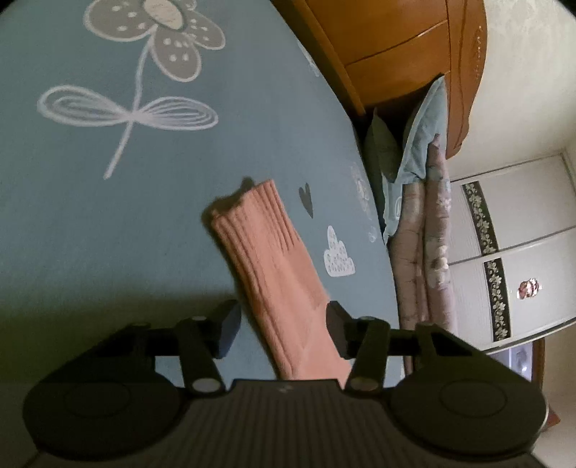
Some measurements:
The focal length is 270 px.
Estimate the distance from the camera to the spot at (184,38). approximately 16.4 centimeters
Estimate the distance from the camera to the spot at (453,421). approximately 4.1 centimeters
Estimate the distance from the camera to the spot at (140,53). approximately 12.5 centimeters
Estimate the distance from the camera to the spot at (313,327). approximately 21.1 centimeters
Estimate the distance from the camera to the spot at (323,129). approximately 43.7 centimeters
